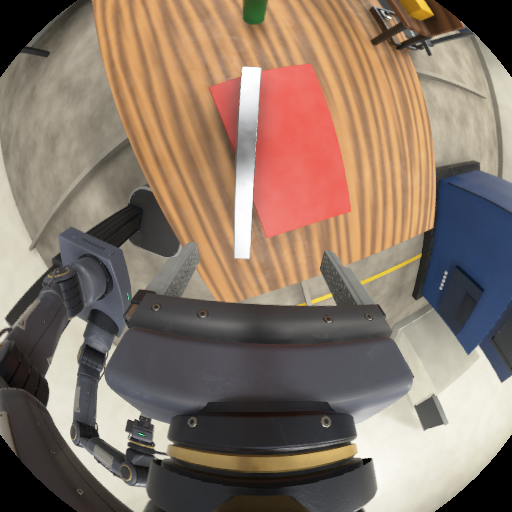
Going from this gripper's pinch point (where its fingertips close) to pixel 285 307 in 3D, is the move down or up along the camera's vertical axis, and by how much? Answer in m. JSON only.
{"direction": "down", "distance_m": 0.021}

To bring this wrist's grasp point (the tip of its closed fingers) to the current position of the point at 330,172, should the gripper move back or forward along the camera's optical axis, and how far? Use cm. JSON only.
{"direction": "forward", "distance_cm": 19.5}

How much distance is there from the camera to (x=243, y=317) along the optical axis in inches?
2.74

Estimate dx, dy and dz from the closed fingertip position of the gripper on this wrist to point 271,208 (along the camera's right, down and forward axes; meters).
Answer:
(0.029, -0.103, 0.233)

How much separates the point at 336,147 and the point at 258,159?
0.17 meters

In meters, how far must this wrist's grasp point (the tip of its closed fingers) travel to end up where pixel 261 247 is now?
0.42

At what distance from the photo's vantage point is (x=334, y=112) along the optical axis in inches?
14.88

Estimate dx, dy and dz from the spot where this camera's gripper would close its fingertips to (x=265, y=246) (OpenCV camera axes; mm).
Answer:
(25, -30, 415)

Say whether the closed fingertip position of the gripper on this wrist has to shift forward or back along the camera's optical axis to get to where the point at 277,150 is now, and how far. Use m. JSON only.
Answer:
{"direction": "forward", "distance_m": 0.170}

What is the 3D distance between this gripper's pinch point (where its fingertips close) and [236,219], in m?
0.22

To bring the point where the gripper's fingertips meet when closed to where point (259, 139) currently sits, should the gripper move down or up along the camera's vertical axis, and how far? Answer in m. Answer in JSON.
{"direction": "up", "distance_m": 0.229}

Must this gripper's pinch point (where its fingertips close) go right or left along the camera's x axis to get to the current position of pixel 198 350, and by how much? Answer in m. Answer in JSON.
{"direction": "left", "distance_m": 0.023}

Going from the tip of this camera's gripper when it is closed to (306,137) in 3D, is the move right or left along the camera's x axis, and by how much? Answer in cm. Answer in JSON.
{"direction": "right", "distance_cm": 9.8}

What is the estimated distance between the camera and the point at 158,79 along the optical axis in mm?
296

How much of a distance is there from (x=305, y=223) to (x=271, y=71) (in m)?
0.35

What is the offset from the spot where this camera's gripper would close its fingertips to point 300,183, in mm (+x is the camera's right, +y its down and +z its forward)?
(90, -154, 207)

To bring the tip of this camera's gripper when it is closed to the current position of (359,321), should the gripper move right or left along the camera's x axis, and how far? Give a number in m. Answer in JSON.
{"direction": "right", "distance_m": 0.039}

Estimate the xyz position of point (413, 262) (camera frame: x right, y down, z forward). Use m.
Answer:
(1.983, 0.082, 1.786)

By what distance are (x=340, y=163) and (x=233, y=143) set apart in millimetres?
231

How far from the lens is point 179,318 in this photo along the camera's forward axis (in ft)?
0.21
